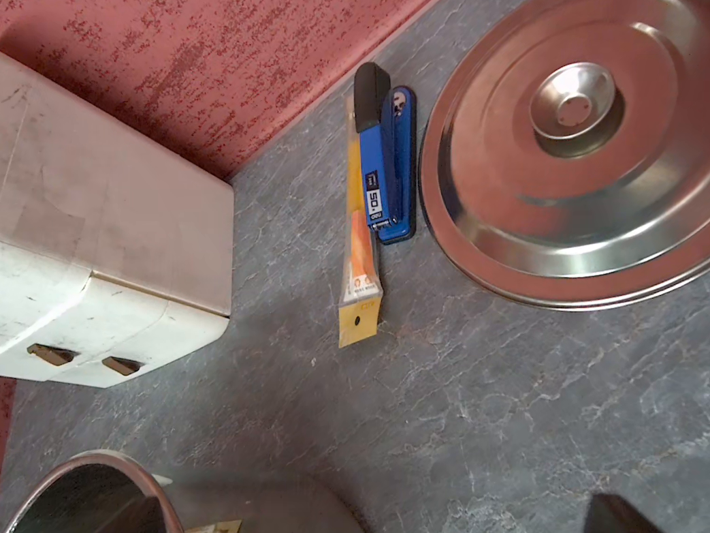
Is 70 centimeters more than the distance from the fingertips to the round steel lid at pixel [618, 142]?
Yes

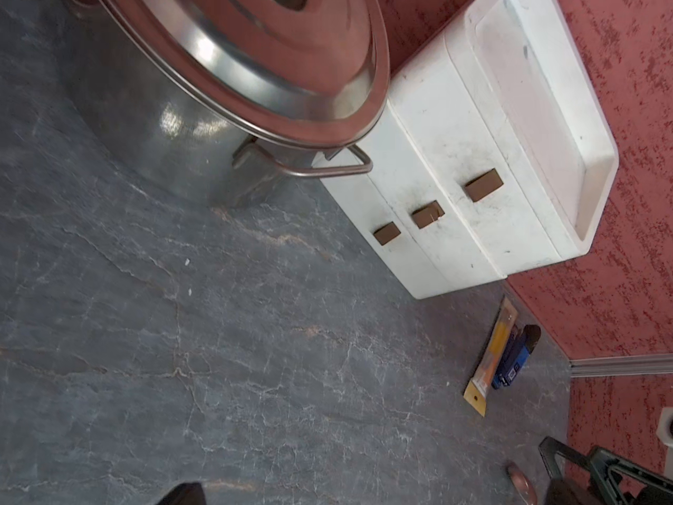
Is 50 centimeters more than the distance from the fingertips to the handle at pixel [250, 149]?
Yes

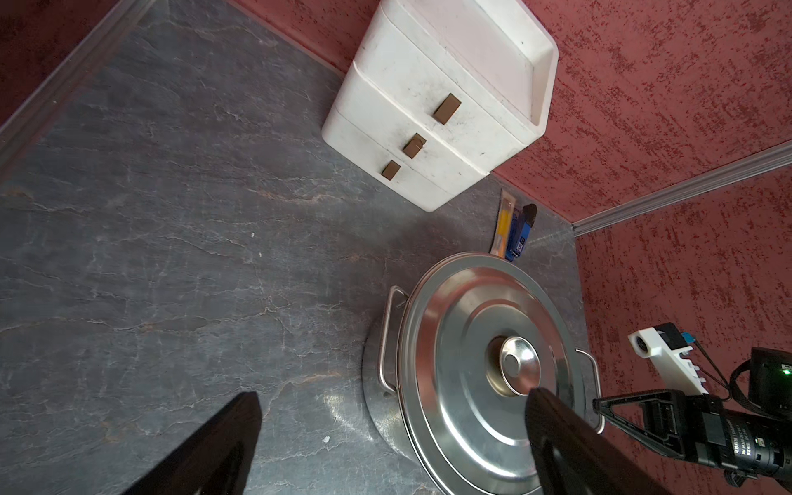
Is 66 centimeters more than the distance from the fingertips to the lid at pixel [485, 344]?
Yes

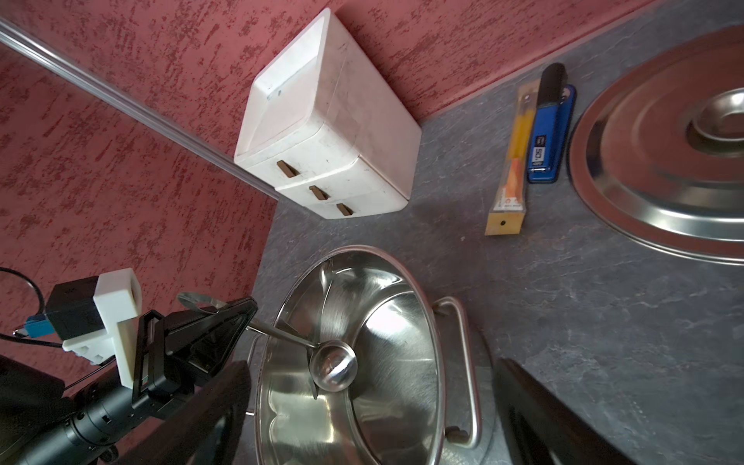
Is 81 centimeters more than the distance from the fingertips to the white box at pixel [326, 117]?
Yes

